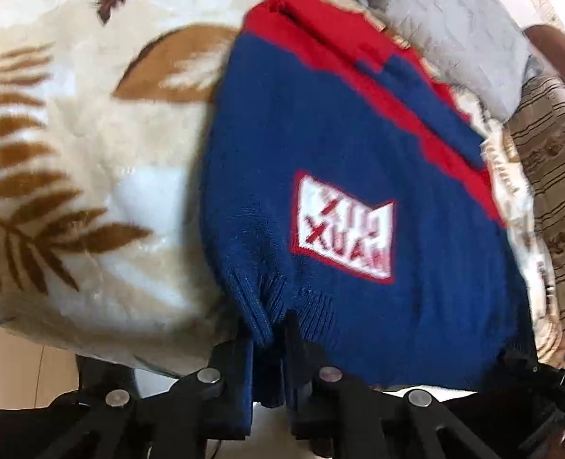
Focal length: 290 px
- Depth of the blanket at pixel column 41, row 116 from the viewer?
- Close to 9.1 cm.
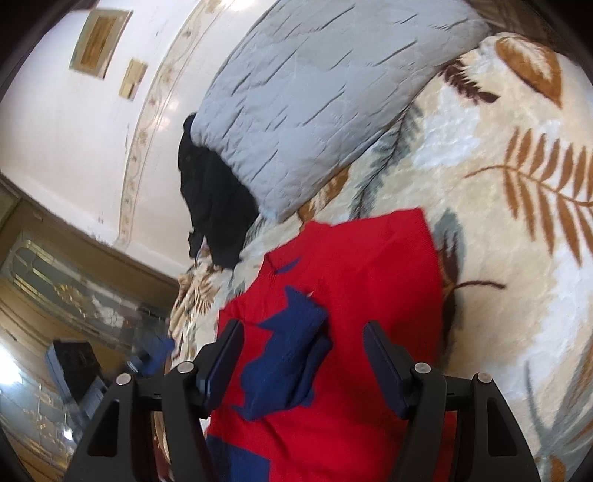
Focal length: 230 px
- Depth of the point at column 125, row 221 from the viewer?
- Close to 104.0 cm.
